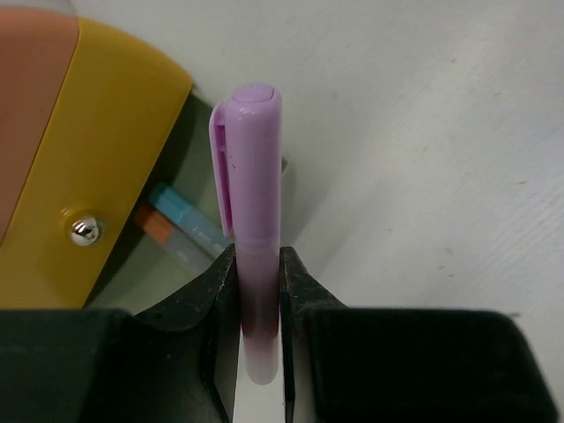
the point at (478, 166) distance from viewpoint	245 mm
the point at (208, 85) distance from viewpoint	329 mm
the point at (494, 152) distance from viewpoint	241 mm
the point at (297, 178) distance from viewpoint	300 mm
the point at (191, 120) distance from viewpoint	301 mm
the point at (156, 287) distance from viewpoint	311 mm
